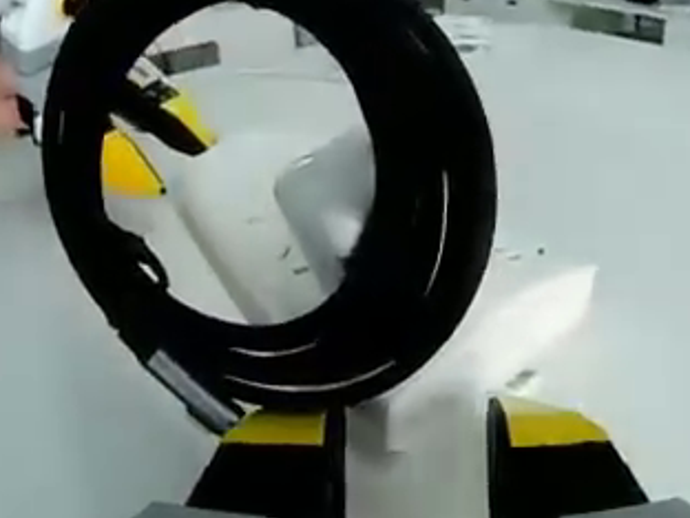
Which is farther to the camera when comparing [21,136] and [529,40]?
[529,40]

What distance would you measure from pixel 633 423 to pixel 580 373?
27 mm

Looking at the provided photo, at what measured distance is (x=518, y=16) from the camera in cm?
231.6

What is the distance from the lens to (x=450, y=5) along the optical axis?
8.842 feet

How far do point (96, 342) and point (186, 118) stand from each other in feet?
0.511

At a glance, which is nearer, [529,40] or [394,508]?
[394,508]

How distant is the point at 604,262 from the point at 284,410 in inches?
6.33

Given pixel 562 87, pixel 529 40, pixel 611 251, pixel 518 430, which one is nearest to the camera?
pixel 518 430

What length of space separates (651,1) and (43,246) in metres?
3.298

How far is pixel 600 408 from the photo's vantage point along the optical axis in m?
0.126

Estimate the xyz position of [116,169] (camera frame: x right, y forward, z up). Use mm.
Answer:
(-129, 235, 45)

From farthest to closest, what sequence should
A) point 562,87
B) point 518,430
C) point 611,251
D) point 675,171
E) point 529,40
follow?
point 529,40 → point 562,87 → point 675,171 → point 611,251 → point 518,430

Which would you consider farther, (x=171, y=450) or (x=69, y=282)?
(x=69, y=282)

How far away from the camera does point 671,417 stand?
0.116 m

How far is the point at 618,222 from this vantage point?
0.216 metres

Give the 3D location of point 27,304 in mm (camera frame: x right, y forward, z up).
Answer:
(-156, 190, -27)

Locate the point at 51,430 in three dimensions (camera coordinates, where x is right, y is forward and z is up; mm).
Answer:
(-103, 131, -62)

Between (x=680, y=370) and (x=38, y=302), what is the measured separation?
0.271 m

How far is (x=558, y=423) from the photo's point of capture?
0.089 m

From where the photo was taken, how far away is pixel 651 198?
0.235 metres

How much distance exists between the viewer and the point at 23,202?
0.953 feet

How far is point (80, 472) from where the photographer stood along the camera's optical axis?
0.389 ft

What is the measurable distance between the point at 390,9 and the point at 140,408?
14.1 centimetres
